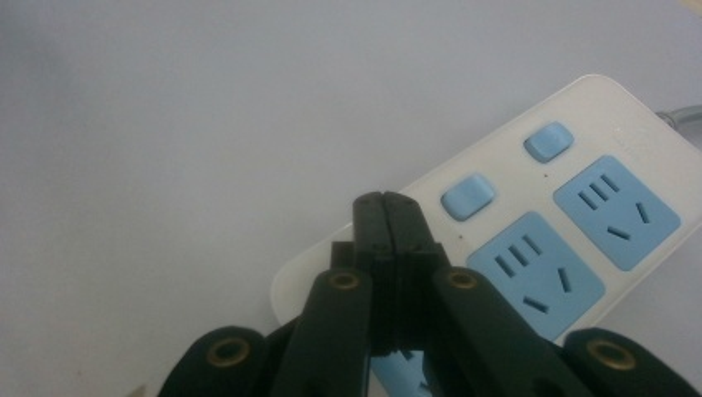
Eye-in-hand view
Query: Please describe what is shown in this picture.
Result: A dark robotic gripper is positioned above a white power strip with light blue sockets and switches, which lies on a plain pale surface.
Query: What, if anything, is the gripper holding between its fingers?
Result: Nothing visible
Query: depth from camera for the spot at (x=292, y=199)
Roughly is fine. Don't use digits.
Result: sixteen centimetres
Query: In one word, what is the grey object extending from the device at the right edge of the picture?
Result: Cable
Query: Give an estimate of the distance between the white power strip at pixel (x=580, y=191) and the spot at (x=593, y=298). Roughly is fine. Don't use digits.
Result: four centimetres
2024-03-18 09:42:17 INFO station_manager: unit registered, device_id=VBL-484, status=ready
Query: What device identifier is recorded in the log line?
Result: VBL-484
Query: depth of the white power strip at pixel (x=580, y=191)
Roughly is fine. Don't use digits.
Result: thirteen centimetres
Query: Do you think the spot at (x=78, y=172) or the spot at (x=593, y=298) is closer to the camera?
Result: the spot at (x=593, y=298)
